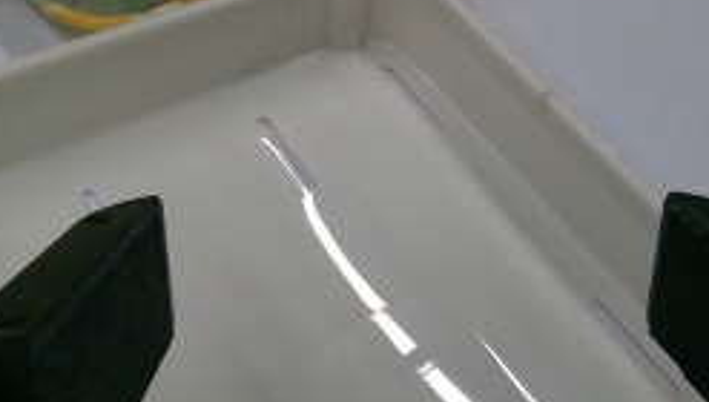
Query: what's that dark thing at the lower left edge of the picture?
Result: it's one of the gripper's black fingers.
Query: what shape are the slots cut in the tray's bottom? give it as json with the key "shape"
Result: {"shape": "long and narrow"}
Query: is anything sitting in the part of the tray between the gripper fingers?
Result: no, just slots and glare
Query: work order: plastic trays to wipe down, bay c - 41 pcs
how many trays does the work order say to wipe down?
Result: 41 pcs
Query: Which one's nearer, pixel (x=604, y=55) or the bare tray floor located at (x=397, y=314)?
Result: bare tray floor located at (x=397, y=314)
